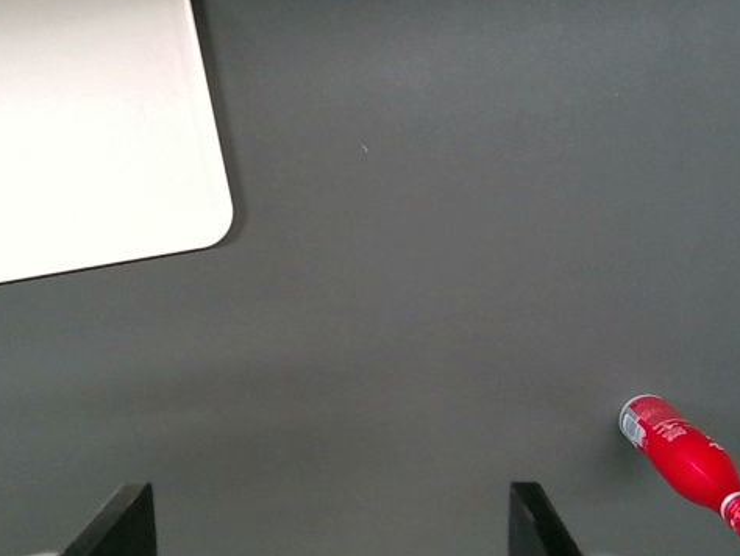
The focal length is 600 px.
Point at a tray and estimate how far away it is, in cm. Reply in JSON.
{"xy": [38, 133], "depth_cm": 54.9}
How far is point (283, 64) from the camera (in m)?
0.538
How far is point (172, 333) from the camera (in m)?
0.583
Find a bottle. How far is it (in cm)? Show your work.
Pixel: (693, 464)
Opposite edges: (679, 491), (717, 445)
Apparent size = √((717 - 679)² + (491 - 445)²) = 60 px
True size ≈ 4.8 cm
Depth = focal length × true size / apparent size = 600 × 4.8 / 60 = 48.0 cm
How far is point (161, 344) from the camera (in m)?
0.585
